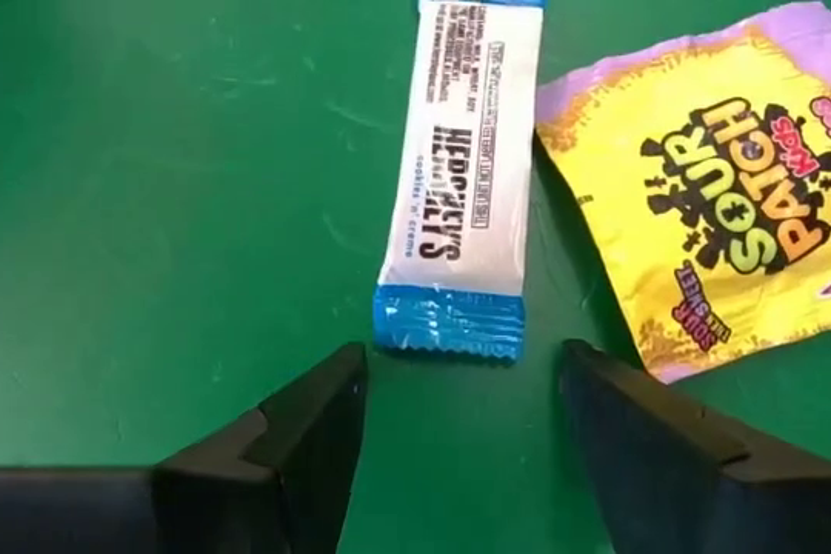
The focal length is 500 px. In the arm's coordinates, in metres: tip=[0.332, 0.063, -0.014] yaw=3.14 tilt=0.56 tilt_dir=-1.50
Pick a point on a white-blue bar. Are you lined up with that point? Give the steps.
White-blue bar: pixel (457, 170)
Going straight down, the gripper lands at: (470, 368)
Offset right in the image ≈ -0.002 m
Offset up in the image ≈ 0.042 m
Image right, in the arm's axes = (cos(yaw), sin(yaw)) = (cos(3.14), sin(3.14)) = (-1.000, 0.002)
Image up, in the arm's axes = (-sin(yaw), cos(yaw)) = (-0.002, -1.000)
Move = offset right × image right + offset up × image up = -0.002 × (-1.000, 0.002) + 0.042 × (-0.002, -1.000) = (0.002, -0.042) m
Goal = tip + move = (0.332, 0.063) + (0.002, -0.042) = (0.334, 0.021) m
Length of the move = √(0.002² + (-0.042)²) = 0.042 m
Lined up (within 0.02 m)? 0.042 ≥ 0.02, so no
